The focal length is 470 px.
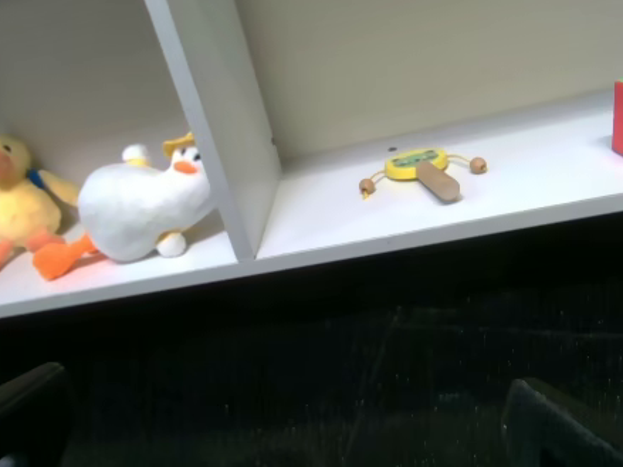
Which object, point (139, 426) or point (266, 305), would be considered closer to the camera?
point (139, 426)

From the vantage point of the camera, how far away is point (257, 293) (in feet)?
1.447

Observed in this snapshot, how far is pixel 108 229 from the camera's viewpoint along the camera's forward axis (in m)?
0.342

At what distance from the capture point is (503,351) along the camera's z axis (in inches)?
12.28

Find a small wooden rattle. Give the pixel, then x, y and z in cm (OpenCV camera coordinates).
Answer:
(422, 172), at (8.4, -4.7, 35.8)

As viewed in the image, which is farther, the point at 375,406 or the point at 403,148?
the point at 403,148

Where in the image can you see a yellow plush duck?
(2,200)

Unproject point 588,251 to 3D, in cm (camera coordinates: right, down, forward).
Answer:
(21.9, 1.5, 37.4)

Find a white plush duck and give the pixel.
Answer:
(135, 206)

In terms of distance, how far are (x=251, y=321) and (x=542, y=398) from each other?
334mm

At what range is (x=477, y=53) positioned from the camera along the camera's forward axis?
1.432ft

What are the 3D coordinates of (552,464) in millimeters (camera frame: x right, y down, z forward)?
(43, 41, 83)

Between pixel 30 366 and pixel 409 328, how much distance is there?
35.7 centimetres

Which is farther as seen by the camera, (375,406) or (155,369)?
(155,369)

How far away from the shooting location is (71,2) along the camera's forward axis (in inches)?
15.22

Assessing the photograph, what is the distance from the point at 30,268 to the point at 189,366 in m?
0.164

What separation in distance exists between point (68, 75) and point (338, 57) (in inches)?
9.82

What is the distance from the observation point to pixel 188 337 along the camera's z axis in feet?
1.347

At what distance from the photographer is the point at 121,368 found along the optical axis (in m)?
0.395

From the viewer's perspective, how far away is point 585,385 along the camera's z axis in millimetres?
276
